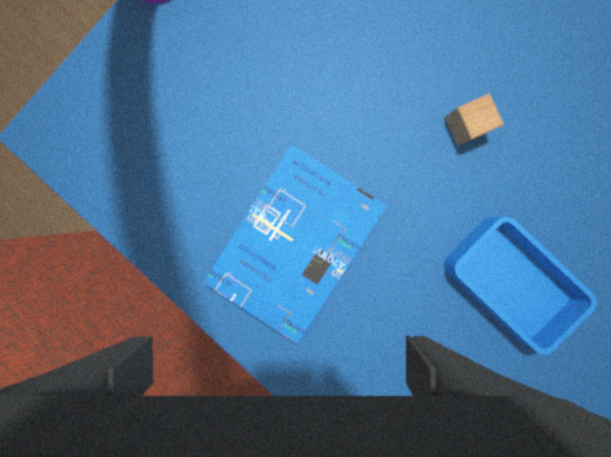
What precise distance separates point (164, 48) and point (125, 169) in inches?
6.22

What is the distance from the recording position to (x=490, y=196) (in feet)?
1.29

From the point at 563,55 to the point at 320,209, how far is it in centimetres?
34.5

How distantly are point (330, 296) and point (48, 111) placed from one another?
1.392 feet

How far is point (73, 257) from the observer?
68.0 centimetres

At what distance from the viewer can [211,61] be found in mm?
392

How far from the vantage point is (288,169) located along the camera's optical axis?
14.89 inches

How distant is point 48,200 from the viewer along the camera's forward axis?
134.1 cm

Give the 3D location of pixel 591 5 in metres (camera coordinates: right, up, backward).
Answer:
(0.342, 0.267, -0.374)

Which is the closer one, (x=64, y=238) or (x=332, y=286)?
(x=332, y=286)

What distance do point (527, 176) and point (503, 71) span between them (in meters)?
0.13

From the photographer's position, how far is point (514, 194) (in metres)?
0.39

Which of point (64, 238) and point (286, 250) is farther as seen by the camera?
point (64, 238)

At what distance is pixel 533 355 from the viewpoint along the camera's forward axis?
15.84 inches

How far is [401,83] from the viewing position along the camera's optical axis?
387mm

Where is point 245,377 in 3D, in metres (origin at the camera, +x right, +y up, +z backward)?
(-0.144, -0.359, -0.806)

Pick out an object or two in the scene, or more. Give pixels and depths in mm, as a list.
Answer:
- block [473,119]: 350 mm
- tray [520,283]: 394 mm
- book [295,244]: 384 mm
